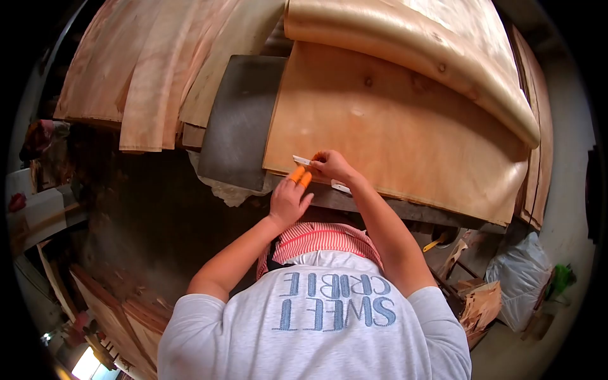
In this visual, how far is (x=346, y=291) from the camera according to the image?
0.22 m

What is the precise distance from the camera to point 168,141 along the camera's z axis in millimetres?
541

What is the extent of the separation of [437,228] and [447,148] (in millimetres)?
355

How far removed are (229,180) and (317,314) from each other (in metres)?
0.44

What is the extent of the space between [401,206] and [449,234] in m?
0.38

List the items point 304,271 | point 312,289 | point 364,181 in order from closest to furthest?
point 312,289, point 304,271, point 364,181

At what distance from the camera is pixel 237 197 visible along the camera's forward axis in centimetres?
114.9

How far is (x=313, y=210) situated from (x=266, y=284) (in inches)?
22.67

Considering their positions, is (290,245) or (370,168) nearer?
(290,245)

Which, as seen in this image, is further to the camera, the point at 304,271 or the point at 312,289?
the point at 304,271

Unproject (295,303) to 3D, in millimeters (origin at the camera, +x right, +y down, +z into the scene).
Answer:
(-9, 126, 200)

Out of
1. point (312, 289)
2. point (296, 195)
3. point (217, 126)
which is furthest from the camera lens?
point (217, 126)

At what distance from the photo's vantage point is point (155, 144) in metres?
0.51

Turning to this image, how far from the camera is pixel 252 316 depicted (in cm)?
19.0

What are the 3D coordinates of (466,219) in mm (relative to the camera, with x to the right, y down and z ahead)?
(663, 100, 583)

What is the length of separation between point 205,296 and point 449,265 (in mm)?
2046

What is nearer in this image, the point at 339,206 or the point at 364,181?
the point at 364,181

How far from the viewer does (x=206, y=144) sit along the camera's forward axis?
50.6 cm

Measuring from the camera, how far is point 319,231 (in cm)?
44.2

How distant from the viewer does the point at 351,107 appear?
471 millimetres

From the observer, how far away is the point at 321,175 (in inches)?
19.17

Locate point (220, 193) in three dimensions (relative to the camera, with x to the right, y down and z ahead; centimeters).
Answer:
(-50.7, -0.9, 111.1)

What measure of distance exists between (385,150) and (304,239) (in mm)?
324
